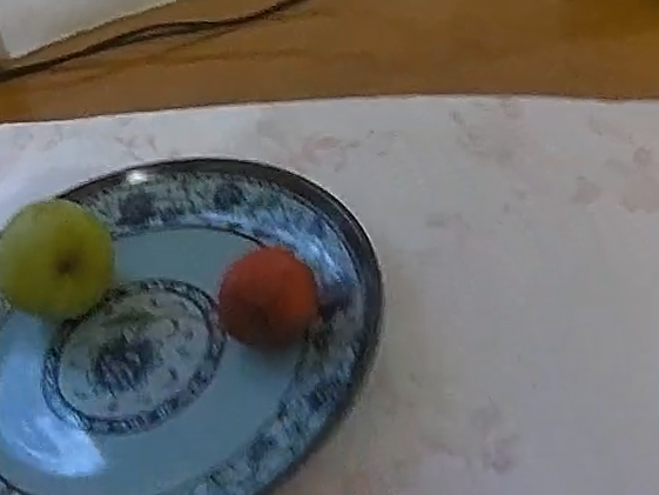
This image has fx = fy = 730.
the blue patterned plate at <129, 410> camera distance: 229 millimetres.
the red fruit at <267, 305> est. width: 30 millimetres.
